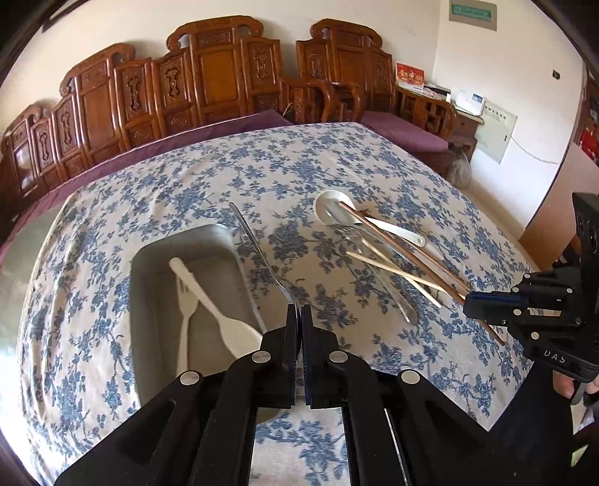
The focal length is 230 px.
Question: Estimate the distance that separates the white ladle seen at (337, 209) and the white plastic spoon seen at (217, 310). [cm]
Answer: 21.2

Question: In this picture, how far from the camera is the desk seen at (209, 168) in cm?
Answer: 44.6

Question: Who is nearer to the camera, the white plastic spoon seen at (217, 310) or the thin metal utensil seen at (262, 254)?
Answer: white plastic spoon

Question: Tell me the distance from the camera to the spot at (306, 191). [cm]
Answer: 38.6

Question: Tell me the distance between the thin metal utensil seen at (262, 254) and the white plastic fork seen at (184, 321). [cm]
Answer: 12.9

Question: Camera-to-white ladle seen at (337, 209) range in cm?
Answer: 32.5

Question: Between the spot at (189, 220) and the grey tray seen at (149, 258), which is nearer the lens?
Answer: grey tray seen at (149, 258)

